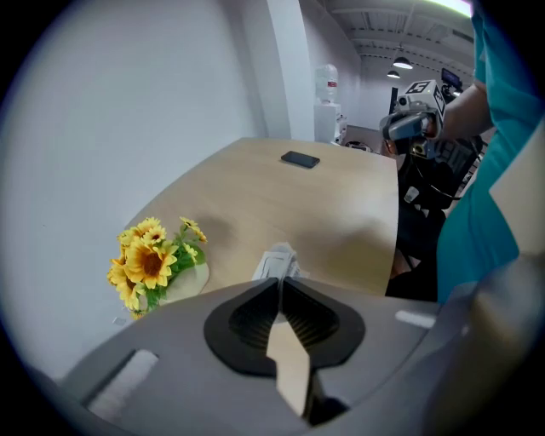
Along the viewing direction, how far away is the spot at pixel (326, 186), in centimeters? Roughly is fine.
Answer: approx. 37 centimeters
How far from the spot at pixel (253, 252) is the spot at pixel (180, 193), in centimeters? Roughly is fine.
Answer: approx. 48 centimeters
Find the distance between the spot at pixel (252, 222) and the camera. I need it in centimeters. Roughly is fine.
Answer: approx. 33 centimeters
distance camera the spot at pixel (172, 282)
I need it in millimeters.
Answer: approx. 173 millimeters
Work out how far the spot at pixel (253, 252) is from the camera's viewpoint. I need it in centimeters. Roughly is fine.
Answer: approx. 28 centimeters
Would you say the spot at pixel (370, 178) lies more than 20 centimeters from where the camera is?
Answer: yes
